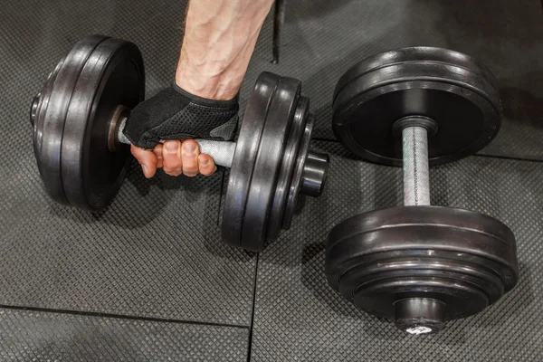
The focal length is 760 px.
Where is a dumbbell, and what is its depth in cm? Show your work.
Location: (103, 147)
Opposite edges: (33, 109), (323, 176)
Apparent span = √((323 − 33)² + (176 − 109)²) = 298 px
Real span ≈ 36.4 cm
Distance from the camera = focal length × real span / apparent span = 760 × 36.4 / 298 = 92.8 cm
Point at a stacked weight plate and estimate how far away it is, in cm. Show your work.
Location: (270, 163)
Opposite edges: (250, 248), (290, 78)
Apparent span = √((290 − 250)² + (248 − 78)²) = 175 px
Real span ≈ 20.8 cm
Distance from the camera = focal length × real span / apparent span = 760 × 20.8 / 175 = 90.3 cm
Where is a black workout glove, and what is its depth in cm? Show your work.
Location: (181, 119)
Opposite edges: (126, 124), (237, 114)
Apparent span = √((237 − 126)² + (124 − 114)²) = 111 px
Real span ≈ 14.2 cm
Distance from the camera = focal length × real span / apparent span = 760 × 14.2 / 111 = 97.2 cm
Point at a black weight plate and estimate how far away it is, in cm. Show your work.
Location: (421, 259)
Opposite edges: (327, 257), (517, 261)
Apparent span = √((517 − 327)² + (261 − 257)²) = 190 px
Real span ≈ 22.5 cm
Distance from the camera = focal length × real span / apparent span = 760 × 22.5 / 190 = 90.0 cm
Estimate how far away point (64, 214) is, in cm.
109.6
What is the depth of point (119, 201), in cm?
111.2
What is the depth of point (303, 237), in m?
1.110
